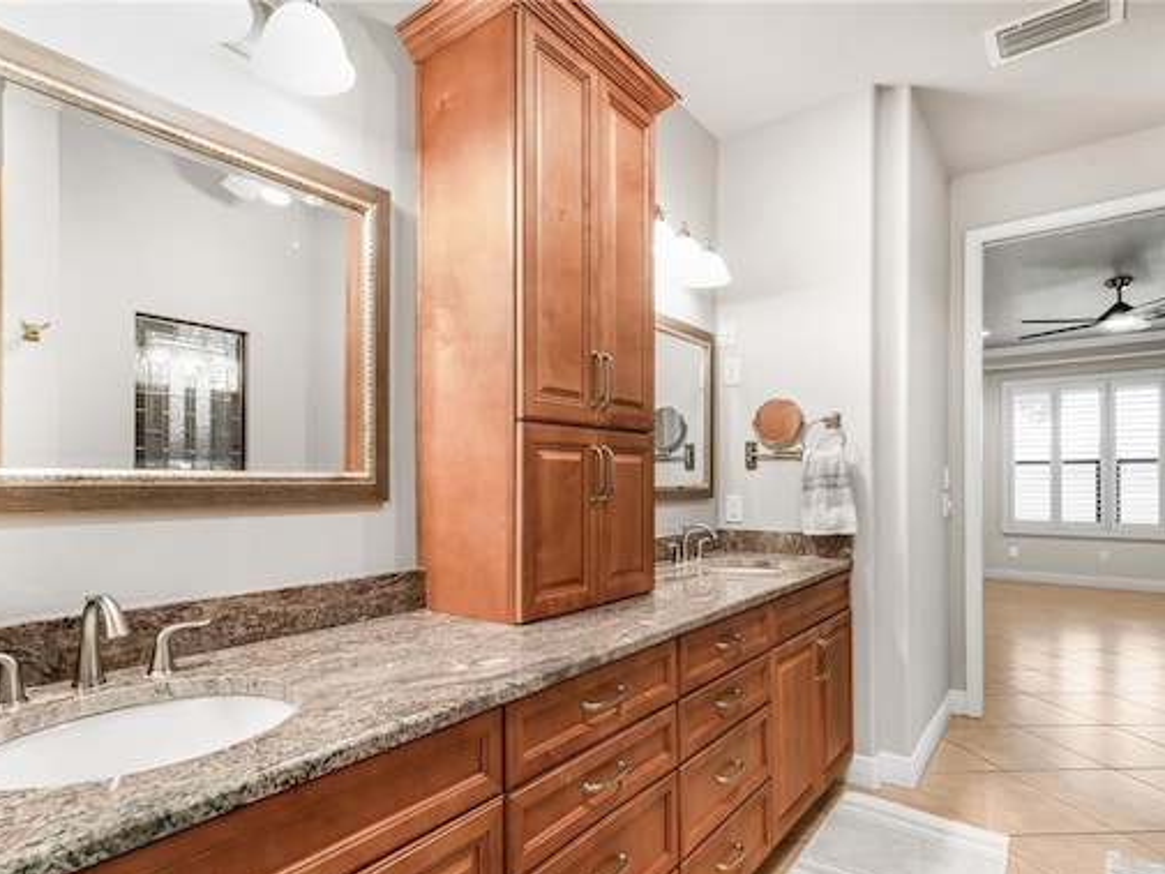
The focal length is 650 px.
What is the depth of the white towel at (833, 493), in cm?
264.6
